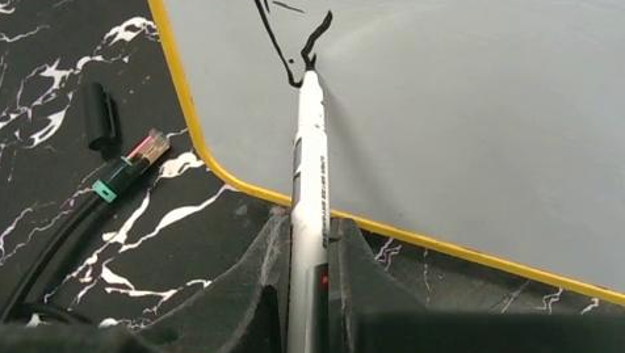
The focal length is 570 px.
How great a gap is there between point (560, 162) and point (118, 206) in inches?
8.55

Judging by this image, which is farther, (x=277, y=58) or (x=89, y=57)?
(x=89, y=57)

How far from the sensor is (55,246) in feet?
0.945

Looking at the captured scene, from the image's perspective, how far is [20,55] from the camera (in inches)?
14.26

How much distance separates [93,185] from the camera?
0.968 feet

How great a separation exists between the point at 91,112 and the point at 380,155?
0.591ft

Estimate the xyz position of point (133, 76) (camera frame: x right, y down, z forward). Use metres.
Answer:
(-0.104, -0.058, 0.336)

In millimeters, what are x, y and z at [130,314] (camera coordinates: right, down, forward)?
(-85, 65, 274)

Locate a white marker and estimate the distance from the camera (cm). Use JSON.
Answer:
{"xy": [307, 171], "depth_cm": 15.8}

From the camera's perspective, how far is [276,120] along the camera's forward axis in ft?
0.758

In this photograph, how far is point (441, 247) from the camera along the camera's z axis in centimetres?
23.9

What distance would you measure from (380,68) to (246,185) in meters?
0.106

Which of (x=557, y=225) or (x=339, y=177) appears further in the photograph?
(x=339, y=177)

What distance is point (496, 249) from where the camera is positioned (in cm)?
22.5

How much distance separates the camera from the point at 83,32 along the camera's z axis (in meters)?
0.360

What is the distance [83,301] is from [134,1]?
0.188m

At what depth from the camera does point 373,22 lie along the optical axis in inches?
7.06
